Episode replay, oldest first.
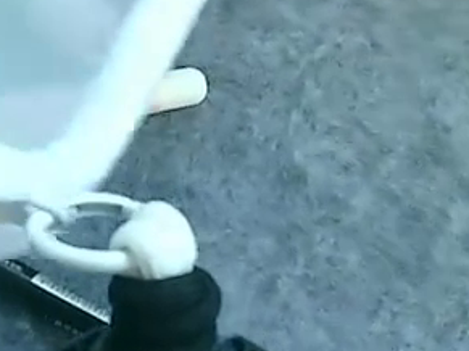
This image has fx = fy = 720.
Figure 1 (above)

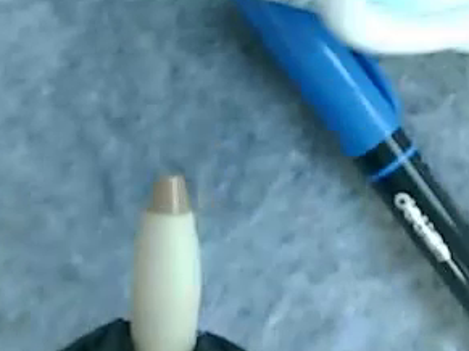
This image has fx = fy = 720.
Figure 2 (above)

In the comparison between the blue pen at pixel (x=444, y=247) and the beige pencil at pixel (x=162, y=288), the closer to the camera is the beige pencil.
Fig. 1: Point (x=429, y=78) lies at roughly 24 centimetres from the camera.
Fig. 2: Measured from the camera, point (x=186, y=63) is 15 centimetres away.
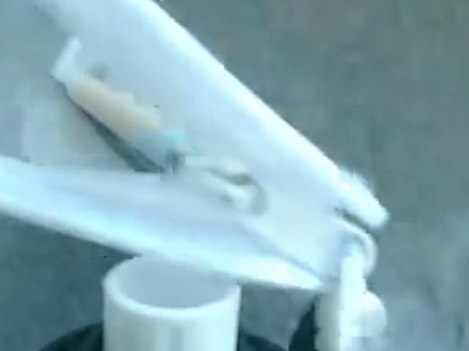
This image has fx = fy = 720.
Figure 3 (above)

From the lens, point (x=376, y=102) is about 35 centimetres away.
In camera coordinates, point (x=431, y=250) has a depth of 31 centimetres.
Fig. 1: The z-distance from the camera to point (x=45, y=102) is 22 centimetres.
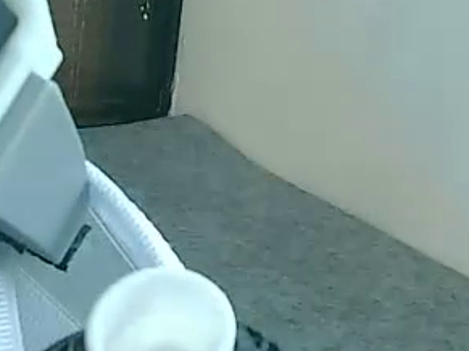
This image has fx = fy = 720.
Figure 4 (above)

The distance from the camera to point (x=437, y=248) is 58 centimetres.
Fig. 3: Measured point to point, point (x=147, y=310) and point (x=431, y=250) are 22 centimetres apart.
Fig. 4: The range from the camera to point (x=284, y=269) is 49 centimetres.
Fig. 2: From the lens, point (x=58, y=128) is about 15 centimetres away.
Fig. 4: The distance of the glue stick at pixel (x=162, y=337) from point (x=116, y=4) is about 71 centimetres.
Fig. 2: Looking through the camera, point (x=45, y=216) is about 15 centimetres away.
